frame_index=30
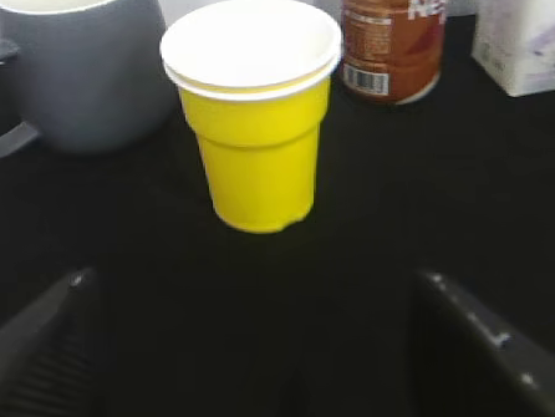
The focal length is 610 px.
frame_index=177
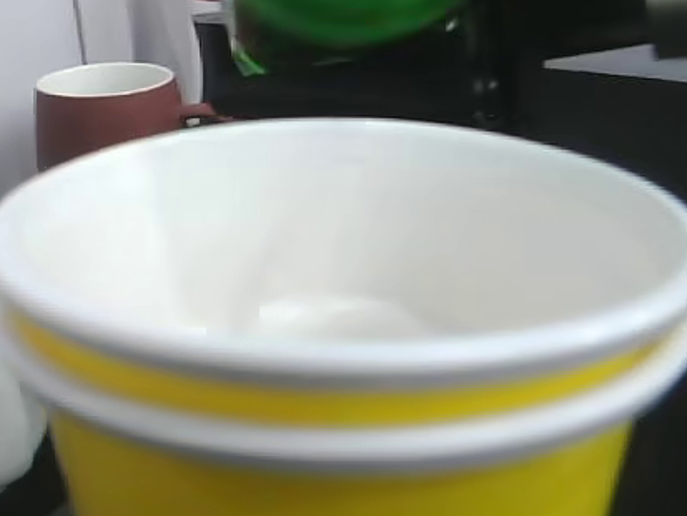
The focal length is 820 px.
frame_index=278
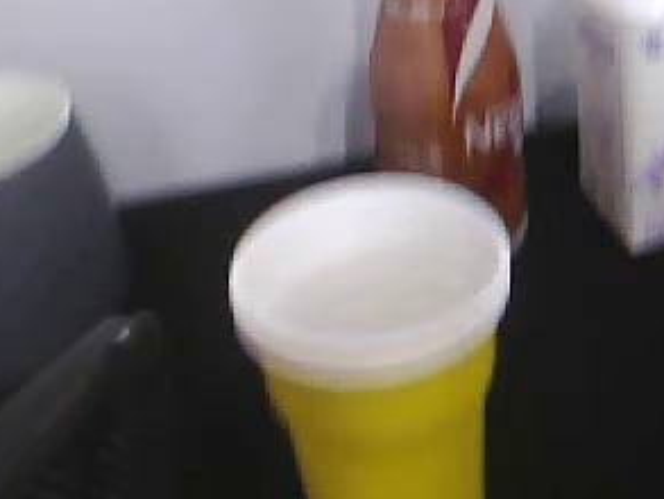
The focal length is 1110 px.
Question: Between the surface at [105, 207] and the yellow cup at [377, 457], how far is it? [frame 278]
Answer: 167 mm

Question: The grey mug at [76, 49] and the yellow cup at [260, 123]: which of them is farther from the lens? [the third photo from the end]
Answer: the grey mug

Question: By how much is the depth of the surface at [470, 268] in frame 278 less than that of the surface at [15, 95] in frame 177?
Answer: 249 mm

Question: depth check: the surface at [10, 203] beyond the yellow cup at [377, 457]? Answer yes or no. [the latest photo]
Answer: yes

